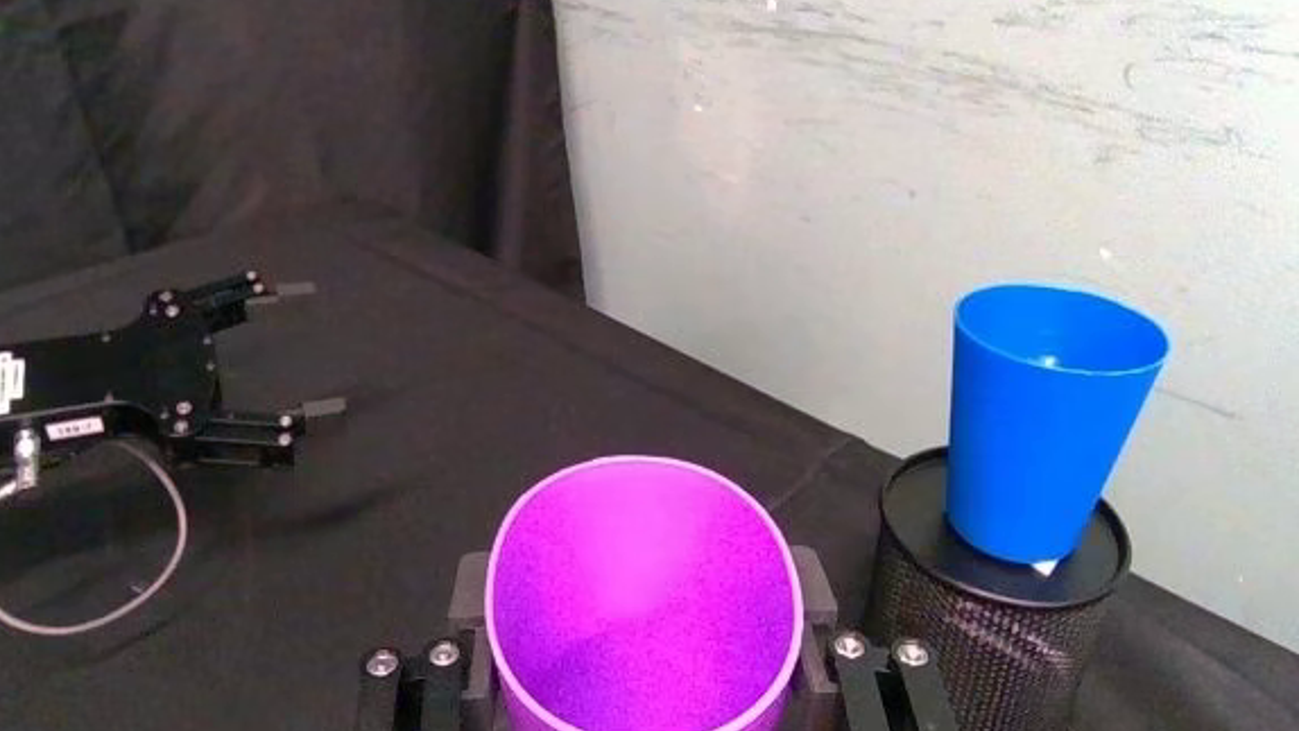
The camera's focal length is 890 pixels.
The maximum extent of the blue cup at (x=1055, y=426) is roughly 3.7 in.
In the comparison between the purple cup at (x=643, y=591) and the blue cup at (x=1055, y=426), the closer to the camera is the purple cup.
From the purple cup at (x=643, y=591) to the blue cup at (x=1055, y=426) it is 6.6 in.
